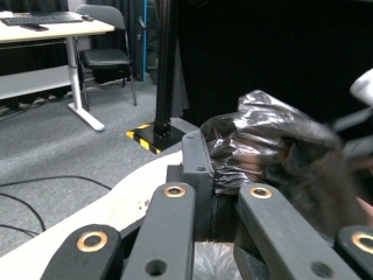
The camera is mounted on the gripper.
Operator: What depth would a depth sensor at the camera report for the point at (147, 144)?
Robot: Approximately 1.83 metres.
Operator: Camera-wise, the black plastic bag at (261, 146) or the point at (57, 81), which is closer?
Robot: The black plastic bag at (261, 146).
Operator: What depth would a depth sensor at the camera report for the point at (314, 21)?
Robot: Approximately 1.04 metres.
